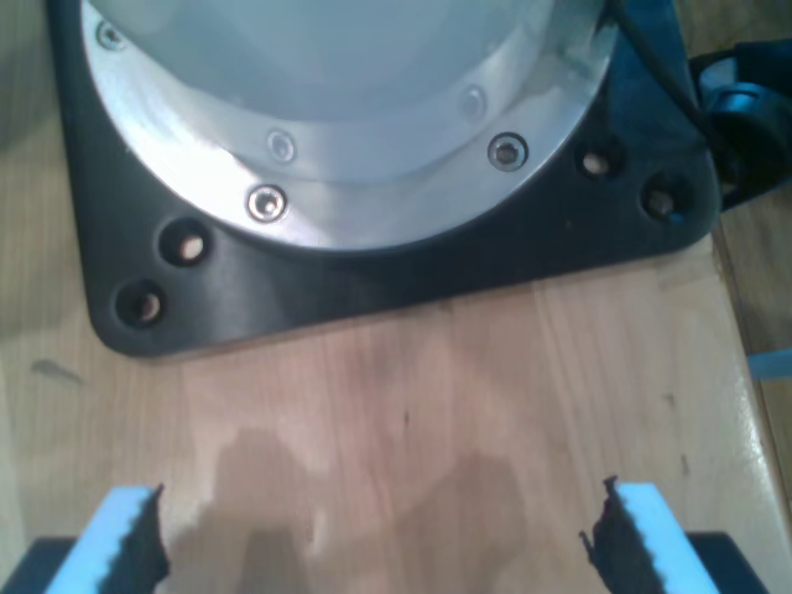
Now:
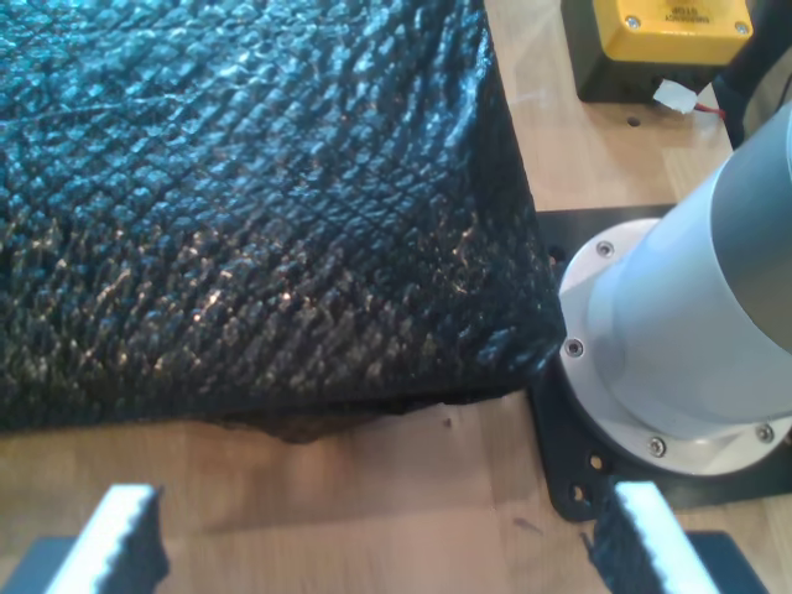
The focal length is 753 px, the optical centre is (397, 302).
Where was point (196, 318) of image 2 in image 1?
out of view
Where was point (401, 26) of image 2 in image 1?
out of view
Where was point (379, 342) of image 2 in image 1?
out of view
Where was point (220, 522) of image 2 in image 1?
out of view
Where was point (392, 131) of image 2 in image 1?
out of view
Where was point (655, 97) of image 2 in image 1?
out of view
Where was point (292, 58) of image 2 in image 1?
out of view
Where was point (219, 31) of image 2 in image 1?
out of view
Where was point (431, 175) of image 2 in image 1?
out of view
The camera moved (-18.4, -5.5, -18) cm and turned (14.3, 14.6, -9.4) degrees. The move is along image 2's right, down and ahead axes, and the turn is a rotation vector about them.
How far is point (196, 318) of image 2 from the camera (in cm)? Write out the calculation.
Same point in image 1: out of view, so can't triangulate
Depth by eye ≈ 23.3 cm
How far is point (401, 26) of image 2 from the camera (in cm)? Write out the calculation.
Same point in image 1: out of view, so can't triangulate
Depth by eye ≈ 29.9 cm
